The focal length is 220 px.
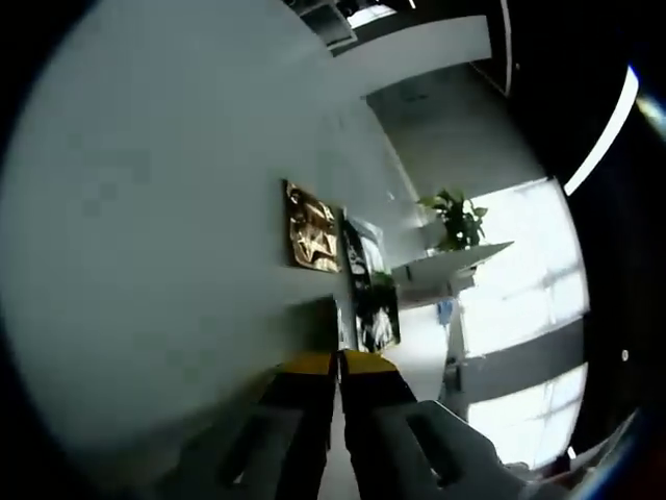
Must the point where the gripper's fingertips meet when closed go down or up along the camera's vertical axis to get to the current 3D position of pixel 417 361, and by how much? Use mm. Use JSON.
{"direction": "down", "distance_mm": 162}

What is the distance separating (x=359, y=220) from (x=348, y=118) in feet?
0.875

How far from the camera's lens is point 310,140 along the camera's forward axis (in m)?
0.204

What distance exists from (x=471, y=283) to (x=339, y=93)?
1.507 feet

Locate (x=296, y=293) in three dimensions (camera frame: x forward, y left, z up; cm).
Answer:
(13.1, 2.5, -2.6)

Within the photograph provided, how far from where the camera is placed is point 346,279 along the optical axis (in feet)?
0.623

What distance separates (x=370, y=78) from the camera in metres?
2.059

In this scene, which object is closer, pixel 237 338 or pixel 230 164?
pixel 237 338

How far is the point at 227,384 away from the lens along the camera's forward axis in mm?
72

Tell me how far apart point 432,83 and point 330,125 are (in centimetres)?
362.8

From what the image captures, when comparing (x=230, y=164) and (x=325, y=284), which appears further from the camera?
(x=325, y=284)

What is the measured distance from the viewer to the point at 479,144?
2175 mm

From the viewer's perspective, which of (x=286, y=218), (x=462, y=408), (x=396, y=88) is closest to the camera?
(x=286, y=218)

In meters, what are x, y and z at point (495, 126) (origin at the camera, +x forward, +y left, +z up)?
(2.061, -2.155, 1.678)

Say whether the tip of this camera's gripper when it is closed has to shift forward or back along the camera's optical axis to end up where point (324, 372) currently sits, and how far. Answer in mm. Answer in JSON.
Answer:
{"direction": "back", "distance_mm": 34}

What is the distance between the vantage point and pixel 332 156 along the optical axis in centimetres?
24.4

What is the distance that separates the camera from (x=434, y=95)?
8.122 feet

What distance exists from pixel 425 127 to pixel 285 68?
300.8 cm

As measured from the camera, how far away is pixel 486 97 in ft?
6.923

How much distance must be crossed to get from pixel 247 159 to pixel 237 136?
0.017m

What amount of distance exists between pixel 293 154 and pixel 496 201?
2739 millimetres

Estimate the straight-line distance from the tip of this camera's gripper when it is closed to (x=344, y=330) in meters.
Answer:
0.044

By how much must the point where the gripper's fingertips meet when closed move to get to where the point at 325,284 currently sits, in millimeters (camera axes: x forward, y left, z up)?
(37, 6, 25)

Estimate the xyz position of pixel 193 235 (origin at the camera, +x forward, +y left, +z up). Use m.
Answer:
(0.080, 0.062, 0.006)

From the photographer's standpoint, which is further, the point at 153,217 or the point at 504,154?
the point at 504,154

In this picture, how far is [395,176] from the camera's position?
0.737 m

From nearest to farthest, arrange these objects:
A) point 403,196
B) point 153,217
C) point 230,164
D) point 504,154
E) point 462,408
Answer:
point 153,217
point 230,164
point 403,196
point 462,408
point 504,154
